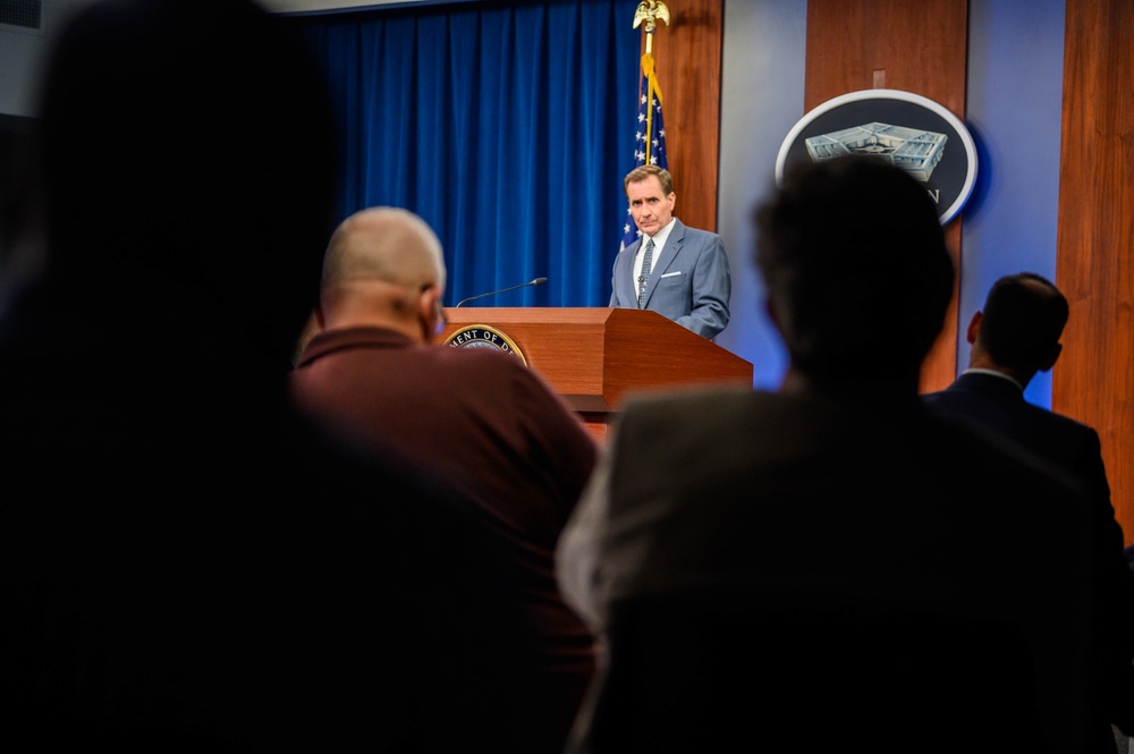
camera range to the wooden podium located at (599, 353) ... 453 centimetres.
